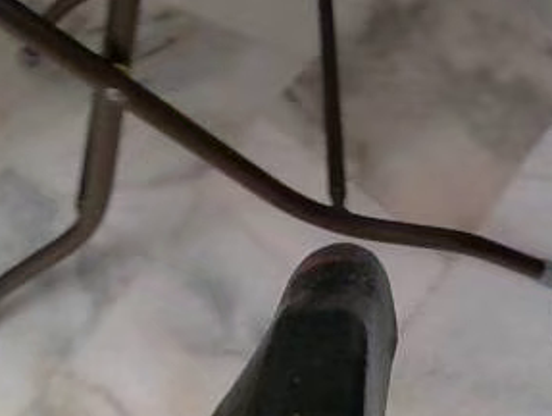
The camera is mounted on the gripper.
Tell which is farther away: the spot at pixel (x=322, y=411) or the spot at pixel (x=372, y=120). Answer: the spot at pixel (x=372, y=120)
